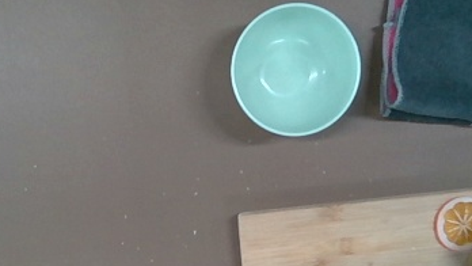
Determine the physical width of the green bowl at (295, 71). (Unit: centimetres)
11.8cm
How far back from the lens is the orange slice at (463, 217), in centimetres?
54.2cm
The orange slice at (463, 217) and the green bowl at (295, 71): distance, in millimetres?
232mm
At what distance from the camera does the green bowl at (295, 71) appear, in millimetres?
519mm
